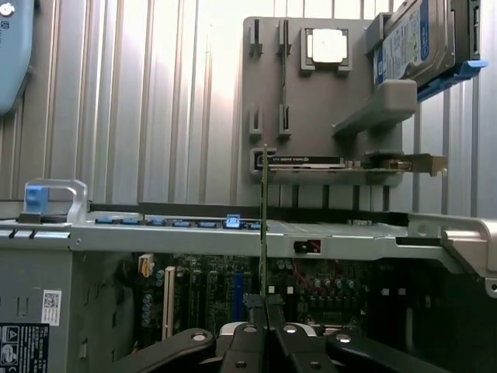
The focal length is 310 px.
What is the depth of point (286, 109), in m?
0.375
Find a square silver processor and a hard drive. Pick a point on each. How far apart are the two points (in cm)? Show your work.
Square silver processor: at (327, 43), depth ~ 38.1 cm
Hard drive: at (430, 34), depth ~ 27.5 cm
Offset across the image ~ 7.9 cm
Depth offset = 38.1 - 27.5 = 10.6 cm
Straight-line distance = sqrt(offset across the image**2 + depth offset**2) = sqrt(7.9**2 + 10.6**2) = 13.2 cm
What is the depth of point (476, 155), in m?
0.405
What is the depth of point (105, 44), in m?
0.394
